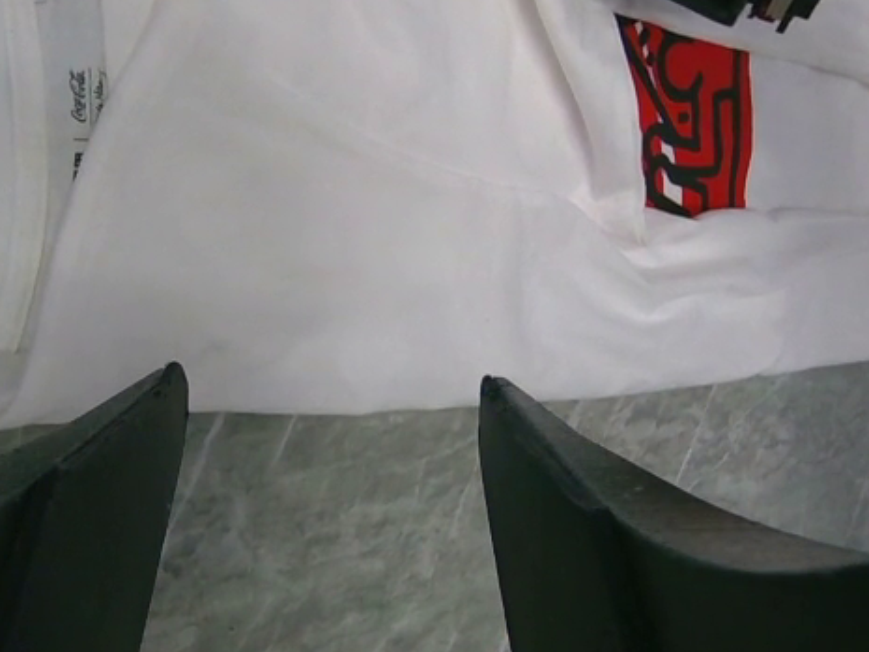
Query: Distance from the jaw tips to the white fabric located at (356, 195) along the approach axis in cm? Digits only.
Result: 14.0
